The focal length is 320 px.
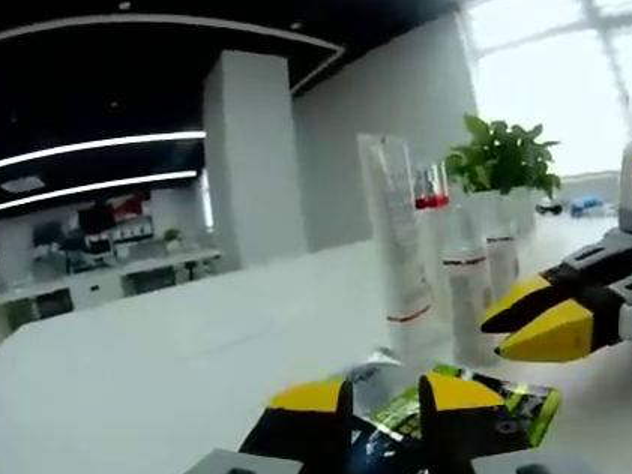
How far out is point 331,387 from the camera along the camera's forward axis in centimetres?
9.4

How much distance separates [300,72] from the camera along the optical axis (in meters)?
3.52

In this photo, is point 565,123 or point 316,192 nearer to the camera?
point 565,123

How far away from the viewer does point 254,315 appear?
0.46 meters

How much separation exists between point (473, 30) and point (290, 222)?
2372mm

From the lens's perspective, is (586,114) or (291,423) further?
(586,114)

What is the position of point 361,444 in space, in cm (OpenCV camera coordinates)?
(1.9, 11.5, 14.8)

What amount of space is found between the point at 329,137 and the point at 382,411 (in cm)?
369.4

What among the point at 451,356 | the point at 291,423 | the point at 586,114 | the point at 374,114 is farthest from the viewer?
the point at 374,114

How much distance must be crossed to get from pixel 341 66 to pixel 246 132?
152.0 cm

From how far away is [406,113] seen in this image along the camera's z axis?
2727 millimetres

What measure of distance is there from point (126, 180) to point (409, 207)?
5.83m

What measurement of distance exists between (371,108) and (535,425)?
329.6 centimetres

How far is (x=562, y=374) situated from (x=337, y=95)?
3732mm

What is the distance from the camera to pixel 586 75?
1.38 meters

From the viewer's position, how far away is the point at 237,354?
0.32 meters

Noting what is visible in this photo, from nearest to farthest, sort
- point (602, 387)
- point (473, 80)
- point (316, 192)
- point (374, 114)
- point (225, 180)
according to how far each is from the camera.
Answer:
1. point (602, 387)
2. point (473, 80)
3. point (225, 180)
4. point (374, 114)
5. point (316, 192)

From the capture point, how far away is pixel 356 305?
424 millimetres

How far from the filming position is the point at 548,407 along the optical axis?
124 mm

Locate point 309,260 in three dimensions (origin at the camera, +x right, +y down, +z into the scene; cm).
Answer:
(-1.9, 7.0, 95.5)

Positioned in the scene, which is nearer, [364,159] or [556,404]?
[556,404]

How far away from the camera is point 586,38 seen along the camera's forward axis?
4.213ft

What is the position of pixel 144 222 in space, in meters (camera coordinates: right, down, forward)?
(-3.009, -0.225, 4.953)
